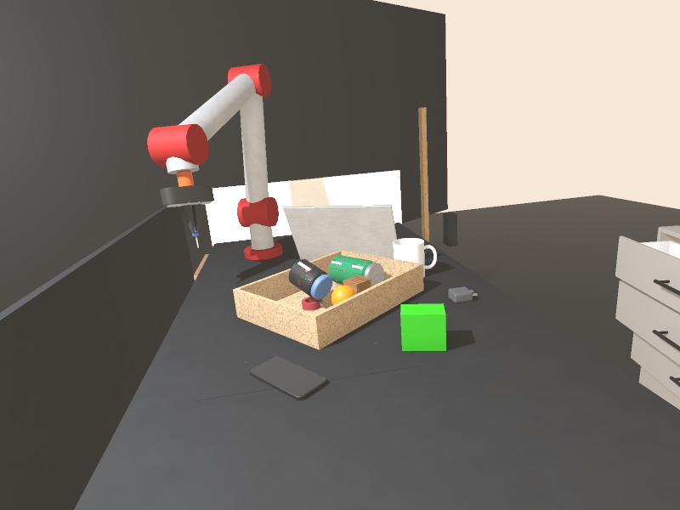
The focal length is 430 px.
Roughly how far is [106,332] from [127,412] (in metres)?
0.306

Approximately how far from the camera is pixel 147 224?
1373 millimetres

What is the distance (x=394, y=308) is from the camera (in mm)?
1073

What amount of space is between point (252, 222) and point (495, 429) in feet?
3.783

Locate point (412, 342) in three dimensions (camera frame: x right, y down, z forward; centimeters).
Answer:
(14.5, 17.5, 85.6)

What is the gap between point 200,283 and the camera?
1.387 meters

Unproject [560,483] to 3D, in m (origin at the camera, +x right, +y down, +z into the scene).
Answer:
(0.270, 0.279, 0.526)

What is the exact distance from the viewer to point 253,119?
1.524m

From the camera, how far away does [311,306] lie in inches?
42.82

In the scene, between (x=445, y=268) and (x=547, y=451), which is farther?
(x=445, y=268)

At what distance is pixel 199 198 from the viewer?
119.7cm

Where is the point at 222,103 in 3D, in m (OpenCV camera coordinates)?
(-0.363, -0.468, 1.326)

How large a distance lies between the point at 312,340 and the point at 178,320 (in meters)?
0.414

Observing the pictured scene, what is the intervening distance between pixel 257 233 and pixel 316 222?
300 mm

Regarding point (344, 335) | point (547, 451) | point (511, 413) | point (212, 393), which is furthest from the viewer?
point (344, 335)

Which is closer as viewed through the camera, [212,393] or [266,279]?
[212,393]

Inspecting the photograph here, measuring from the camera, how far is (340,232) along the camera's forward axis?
4.548ft

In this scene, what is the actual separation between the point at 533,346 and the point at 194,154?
0.943 m

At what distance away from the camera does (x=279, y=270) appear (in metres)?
1.449

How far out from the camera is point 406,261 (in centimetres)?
118.5

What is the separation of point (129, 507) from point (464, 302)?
31.85 inches

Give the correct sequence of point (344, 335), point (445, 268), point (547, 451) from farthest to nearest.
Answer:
1. point (445, 268)
2. point (344, 335)
3. point (547, 451)
